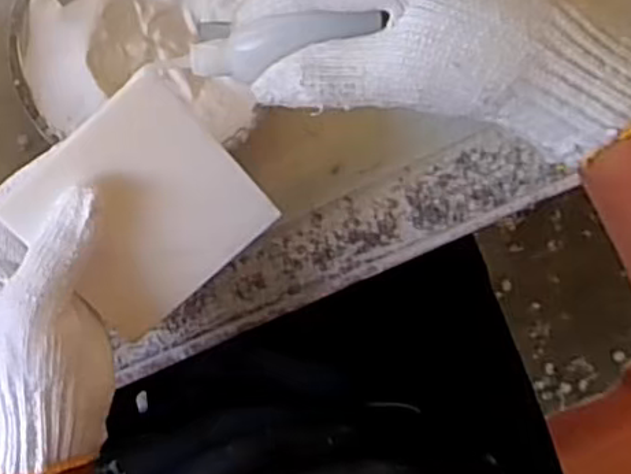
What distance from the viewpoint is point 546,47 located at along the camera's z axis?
0.305 m

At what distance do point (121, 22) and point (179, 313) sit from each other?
17.7 cm

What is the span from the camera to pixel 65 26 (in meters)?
0.403

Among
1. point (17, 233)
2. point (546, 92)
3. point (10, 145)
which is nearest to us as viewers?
point (546, 92)

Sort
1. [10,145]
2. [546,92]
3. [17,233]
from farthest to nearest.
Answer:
1. [10,145]
2. [17,233]
3. [546,92]

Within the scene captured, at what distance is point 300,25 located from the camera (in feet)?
1.072

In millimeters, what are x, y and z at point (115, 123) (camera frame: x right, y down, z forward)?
(-93, -52, 350)

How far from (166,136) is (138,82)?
0.028 m

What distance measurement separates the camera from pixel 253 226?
0.392 metres

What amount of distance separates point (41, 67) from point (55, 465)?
0.685 ft

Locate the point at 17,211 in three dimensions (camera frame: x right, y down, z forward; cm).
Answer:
(-14.1, -1.2, 35.1)

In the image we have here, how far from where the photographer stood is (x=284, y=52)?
13.08 inches

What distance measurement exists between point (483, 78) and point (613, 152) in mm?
58

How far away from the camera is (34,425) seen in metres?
0.338

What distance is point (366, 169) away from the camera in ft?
1.600

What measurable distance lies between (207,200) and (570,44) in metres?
0.165

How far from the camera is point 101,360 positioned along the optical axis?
0.372m

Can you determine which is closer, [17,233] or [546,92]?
[546,92]

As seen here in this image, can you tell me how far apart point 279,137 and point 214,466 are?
21.4 cm

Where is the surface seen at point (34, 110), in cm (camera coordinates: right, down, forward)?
(-15.4, -7.0, 40.8)

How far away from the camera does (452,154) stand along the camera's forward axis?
502 millimetres
